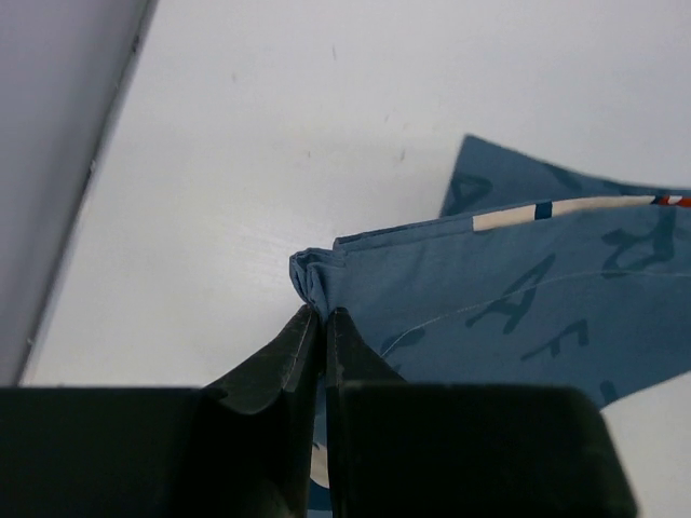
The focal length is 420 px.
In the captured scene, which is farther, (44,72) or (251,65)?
(251,65)

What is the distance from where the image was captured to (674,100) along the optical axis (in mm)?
459

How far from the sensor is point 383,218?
0.42 metres

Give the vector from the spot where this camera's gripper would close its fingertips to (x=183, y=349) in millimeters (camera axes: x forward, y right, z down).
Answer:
(249, -144, 62)

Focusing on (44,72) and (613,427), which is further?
(613,427)

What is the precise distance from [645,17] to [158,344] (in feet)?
2.07

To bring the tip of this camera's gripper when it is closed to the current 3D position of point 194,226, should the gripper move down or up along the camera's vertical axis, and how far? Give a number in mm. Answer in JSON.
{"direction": "up", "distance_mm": 56}

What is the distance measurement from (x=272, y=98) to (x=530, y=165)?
0.28 m

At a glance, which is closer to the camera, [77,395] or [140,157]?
[77,395]

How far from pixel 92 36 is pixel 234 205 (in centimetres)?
21.8

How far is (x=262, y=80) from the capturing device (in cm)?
43.7

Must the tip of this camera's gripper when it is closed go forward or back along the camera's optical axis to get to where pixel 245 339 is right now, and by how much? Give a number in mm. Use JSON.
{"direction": "forward", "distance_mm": 253}

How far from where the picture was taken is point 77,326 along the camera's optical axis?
1.300 ft

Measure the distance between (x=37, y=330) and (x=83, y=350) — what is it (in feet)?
0.24

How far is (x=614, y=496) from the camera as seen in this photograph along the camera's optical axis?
0.03 metres

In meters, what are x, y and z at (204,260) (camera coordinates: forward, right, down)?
(0.410, -0.133, -0.005)

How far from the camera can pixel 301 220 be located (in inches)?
16.48

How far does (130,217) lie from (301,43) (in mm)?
253

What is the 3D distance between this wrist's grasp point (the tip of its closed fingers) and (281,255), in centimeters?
27.1

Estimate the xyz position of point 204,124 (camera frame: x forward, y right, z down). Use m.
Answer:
(0.427, -0.139, -0.144)

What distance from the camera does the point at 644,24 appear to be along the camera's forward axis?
471 millimetres

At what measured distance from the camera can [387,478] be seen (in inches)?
1.18

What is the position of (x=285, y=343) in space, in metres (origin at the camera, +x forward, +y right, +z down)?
(0.104, -0.014, 0.019)

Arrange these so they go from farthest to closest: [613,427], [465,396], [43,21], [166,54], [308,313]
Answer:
[166,54] → [613,427] → [43,21] → [308,313] → [465,396]

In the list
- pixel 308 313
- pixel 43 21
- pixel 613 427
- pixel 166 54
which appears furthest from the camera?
pixel 166 54

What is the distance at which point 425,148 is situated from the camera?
16.99 inches

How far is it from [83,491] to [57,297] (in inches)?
17.79
